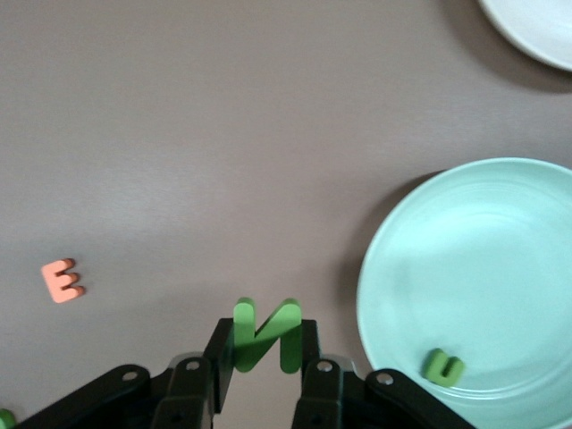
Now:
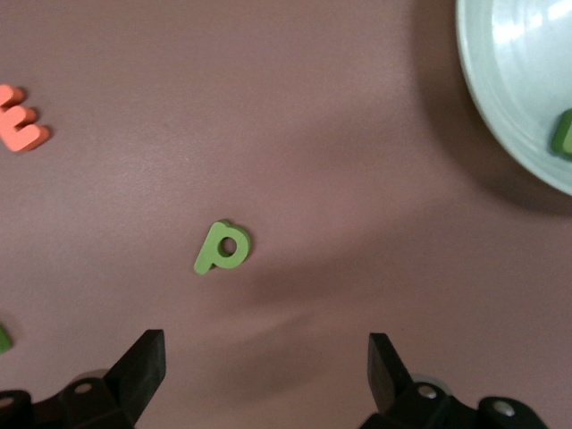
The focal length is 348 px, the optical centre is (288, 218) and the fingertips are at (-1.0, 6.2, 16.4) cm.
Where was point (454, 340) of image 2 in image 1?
out of view
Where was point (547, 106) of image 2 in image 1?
[422, 342]
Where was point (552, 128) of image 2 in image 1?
[423, 359]
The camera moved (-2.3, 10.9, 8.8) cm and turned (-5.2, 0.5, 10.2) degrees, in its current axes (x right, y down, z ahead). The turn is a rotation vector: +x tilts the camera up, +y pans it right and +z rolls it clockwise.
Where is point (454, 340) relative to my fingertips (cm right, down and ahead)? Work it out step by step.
Match in image 1: out of view, so can't triangulate
Depth: about 21.0 cm
Right of the camera: about 10.1 cm
Down from the camera: about 7.5 cm
From the fingertips = (right, down, depth) - fingertips = (10.1, 7.5, 21.0) - (-1.0, 6.2, 16.4) = (11.1, 1.3, 4.6) cm
Between the fingers? no
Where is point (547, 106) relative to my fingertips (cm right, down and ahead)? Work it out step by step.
Match in image 1: (422, 342)
Lens distortion: small
Corrected for the turn = (422, 342) rotated by (5.2, -0.5, -10.2) degrees = (432, 283)
Disparity in y = 283 - 106 = 177 px
Pixels from centre = 283 - 218 = 65 px
Depth = (focal length * move down - pixels from centre * move ahead) / disparity = (348 * 10.9 - 65 * 8.8) / 177 = (3793.2 - 572) / 177 = 3221.2 / 177 = 18.2 cm
Right of the camera: about 13.7 cm
Down from the camera: about -5.9 cm
From the fingertips = (right, down, depth) - fingertips = (13.7, -5.9, 18.2) - (-1.0, 6.2, 16.4) = (14.7, -12.1, 1.8) cm
Between the fingers? no
